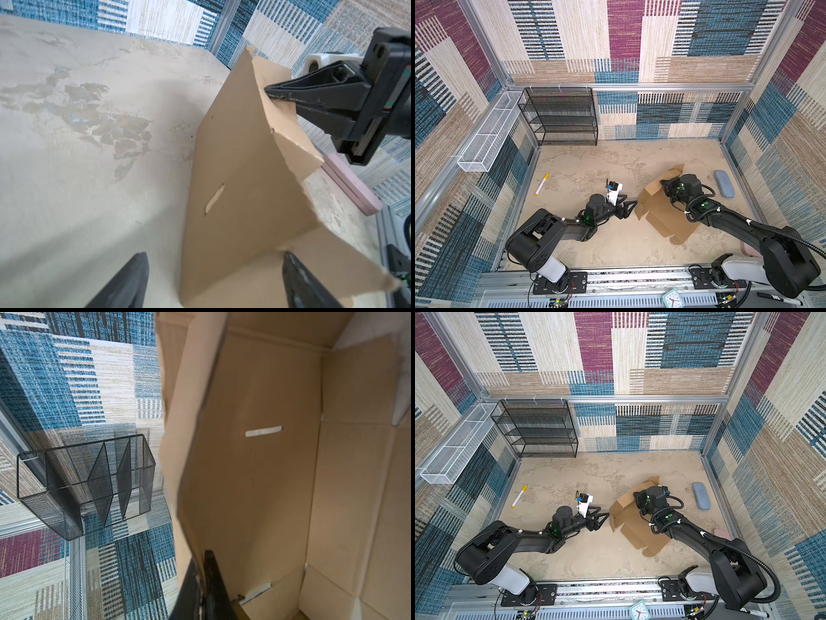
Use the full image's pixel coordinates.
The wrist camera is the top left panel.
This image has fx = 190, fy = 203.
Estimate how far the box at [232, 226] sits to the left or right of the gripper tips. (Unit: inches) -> right 0.5 in
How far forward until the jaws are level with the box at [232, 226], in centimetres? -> 3.4 cm
